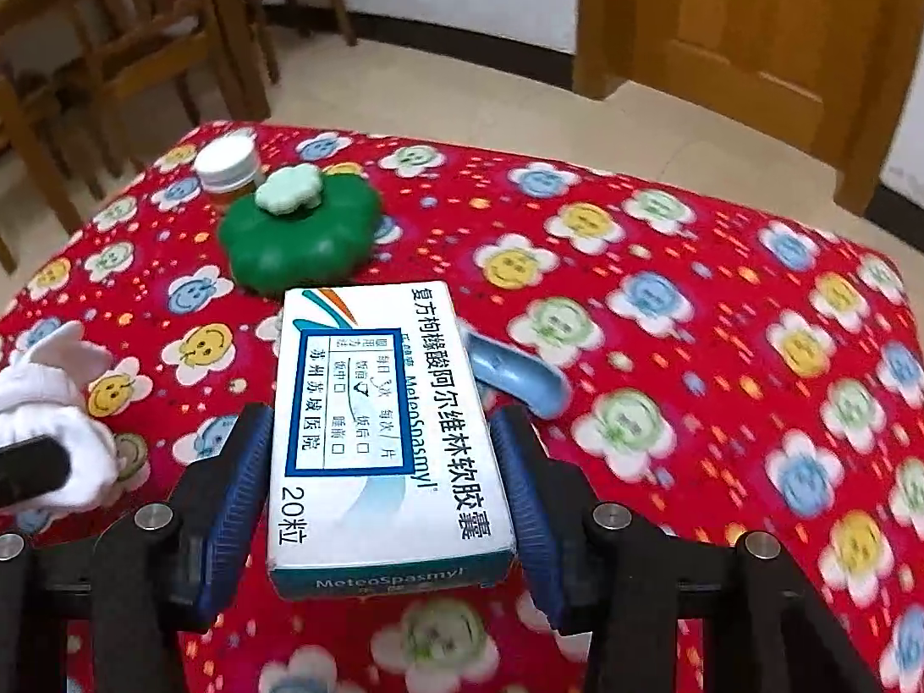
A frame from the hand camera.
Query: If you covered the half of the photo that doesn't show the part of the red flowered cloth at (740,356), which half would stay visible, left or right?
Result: right
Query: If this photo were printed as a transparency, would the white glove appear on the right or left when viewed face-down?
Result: right
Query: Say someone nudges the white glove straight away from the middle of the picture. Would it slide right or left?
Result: left
